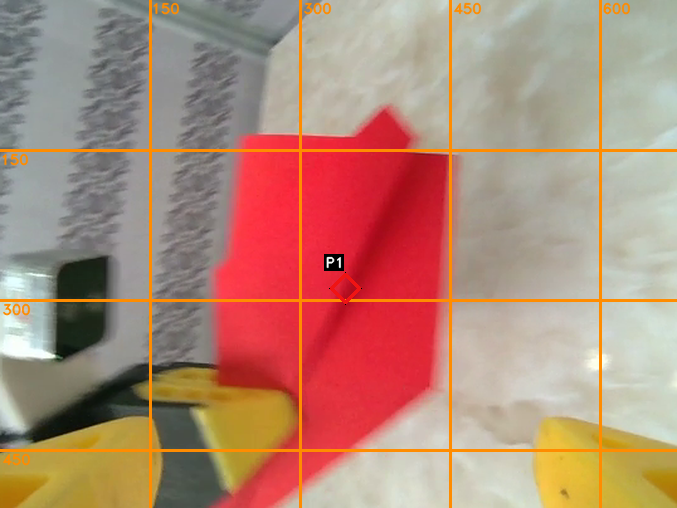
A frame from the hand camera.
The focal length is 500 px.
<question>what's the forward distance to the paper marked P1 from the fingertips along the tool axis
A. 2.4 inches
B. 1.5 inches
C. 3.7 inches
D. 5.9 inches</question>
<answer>C</answer>
